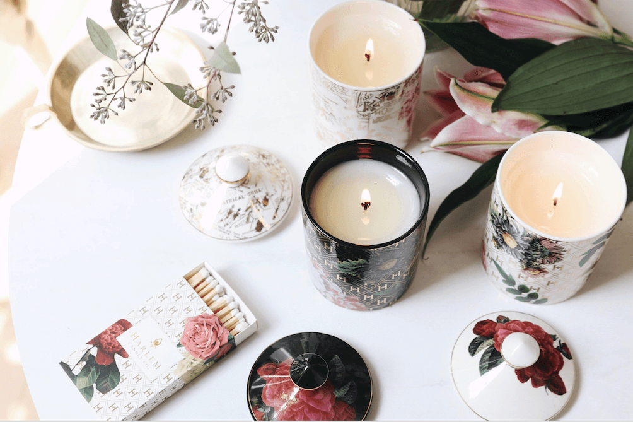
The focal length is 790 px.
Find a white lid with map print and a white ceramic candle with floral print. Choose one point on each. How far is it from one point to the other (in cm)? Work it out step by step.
White lid with map print: at (236, 193), depth ≈ 60.3 cm
White ceramic candle with floral print: at (551, 216), depth ≈ 55.8 cm
Offset across the image ≈ 22.7 cm
Depth offset = 60.3 - 55.8 = 4.5 cm
Distance = √(offset across the image² + depth offset²) = √(22.7² + 4.5²) = 23.1 cm
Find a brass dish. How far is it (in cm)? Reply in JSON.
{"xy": [137, 114], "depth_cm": 65.8}
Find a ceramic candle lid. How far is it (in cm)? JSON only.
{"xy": [309, 381], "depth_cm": 53.0}
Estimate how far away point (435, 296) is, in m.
0.595
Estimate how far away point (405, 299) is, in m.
0.594
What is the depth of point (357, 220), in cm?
54.4
